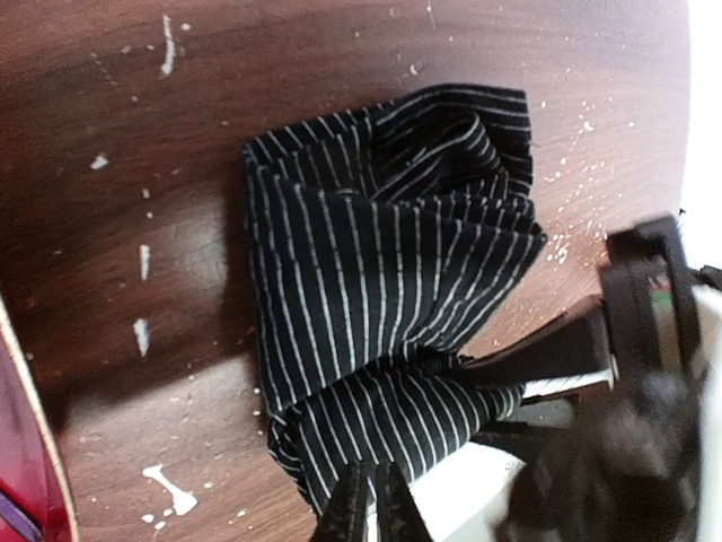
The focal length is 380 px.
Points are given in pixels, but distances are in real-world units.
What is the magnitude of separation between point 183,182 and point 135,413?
7.5 centimetres

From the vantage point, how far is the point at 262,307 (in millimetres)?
102

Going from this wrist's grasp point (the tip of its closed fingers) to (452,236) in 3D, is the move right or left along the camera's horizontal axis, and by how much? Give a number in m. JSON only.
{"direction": "right", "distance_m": 0.021}

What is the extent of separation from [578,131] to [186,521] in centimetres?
29.2

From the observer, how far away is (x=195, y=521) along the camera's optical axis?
0.128m

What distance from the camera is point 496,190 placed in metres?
0.127

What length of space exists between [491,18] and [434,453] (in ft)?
0.569

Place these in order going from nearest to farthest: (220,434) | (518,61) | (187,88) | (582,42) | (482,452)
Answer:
(187,88) < (220,434) < (518,61) < (582,42) < (482,452)

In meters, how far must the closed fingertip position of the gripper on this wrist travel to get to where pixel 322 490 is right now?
0.028

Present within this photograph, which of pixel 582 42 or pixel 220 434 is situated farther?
pixel 582 42

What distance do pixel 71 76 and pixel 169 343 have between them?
8.0 centimetres

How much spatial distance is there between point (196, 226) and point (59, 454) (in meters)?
0.092

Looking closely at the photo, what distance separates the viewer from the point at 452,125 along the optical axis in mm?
114

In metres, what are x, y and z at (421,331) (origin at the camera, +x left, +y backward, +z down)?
(-0.016, -0.123, 0.016)

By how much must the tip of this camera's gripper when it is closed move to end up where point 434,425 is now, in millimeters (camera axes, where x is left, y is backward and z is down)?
(-20, -25, -5)

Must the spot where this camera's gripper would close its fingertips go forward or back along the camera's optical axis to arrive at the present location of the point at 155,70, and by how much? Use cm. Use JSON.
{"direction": "back", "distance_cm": 1.9}

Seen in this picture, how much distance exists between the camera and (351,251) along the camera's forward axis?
9.5 cm

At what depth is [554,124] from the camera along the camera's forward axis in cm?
18.1

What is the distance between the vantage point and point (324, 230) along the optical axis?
9.1 centimetres

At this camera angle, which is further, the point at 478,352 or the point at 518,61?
the point at 478,352

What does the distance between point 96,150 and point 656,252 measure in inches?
5.99

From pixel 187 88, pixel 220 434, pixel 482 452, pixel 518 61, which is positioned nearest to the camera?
pixel 187 88

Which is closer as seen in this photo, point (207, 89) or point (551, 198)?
point (207, 89)

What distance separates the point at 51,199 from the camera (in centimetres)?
7.1

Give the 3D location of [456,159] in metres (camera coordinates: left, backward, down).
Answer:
(-0.028, -0.118, -0.040)

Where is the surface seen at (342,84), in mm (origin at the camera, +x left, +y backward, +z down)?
(9, -106, -61)

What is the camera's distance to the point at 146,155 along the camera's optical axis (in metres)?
0.082
